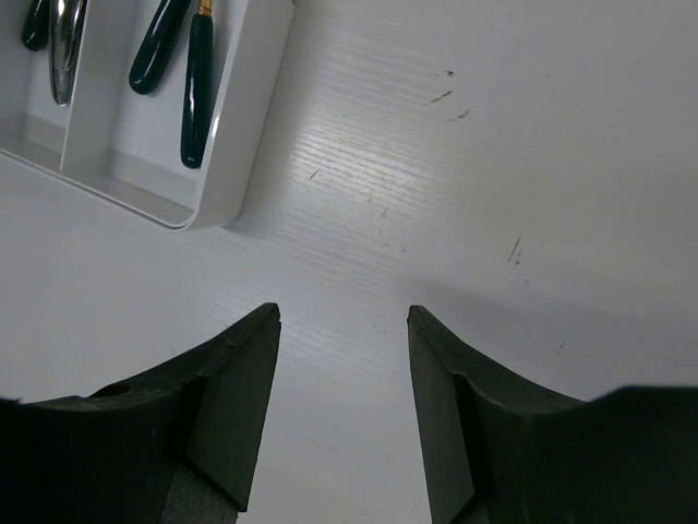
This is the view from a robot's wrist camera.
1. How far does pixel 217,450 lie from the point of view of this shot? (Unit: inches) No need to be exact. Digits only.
3
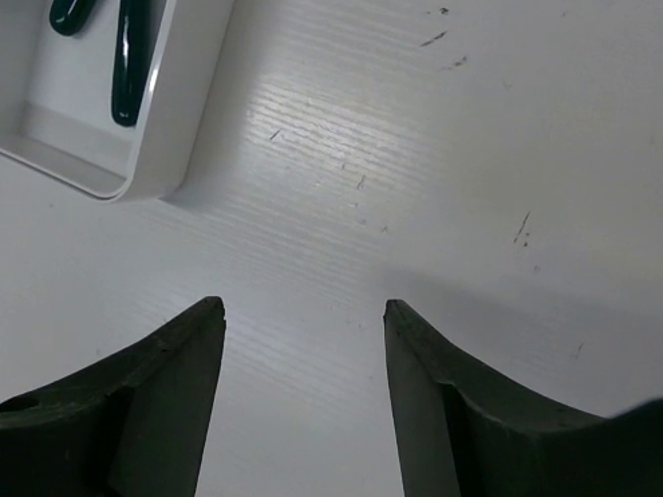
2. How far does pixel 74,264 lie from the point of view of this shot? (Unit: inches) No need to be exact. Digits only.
11
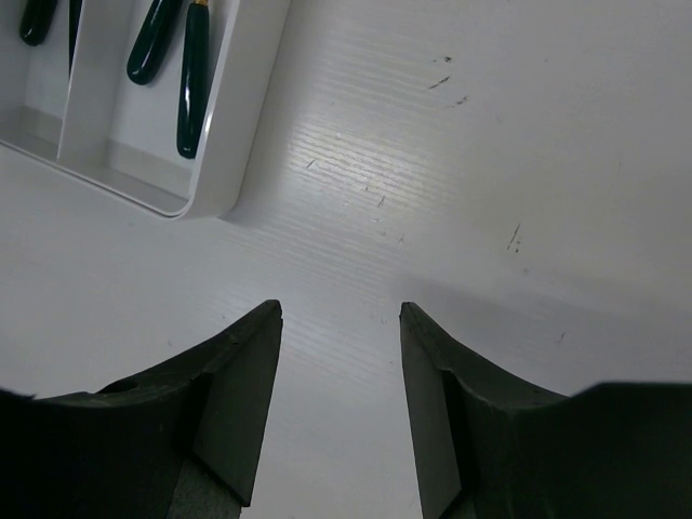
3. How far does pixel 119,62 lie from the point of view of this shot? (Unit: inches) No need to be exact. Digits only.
10
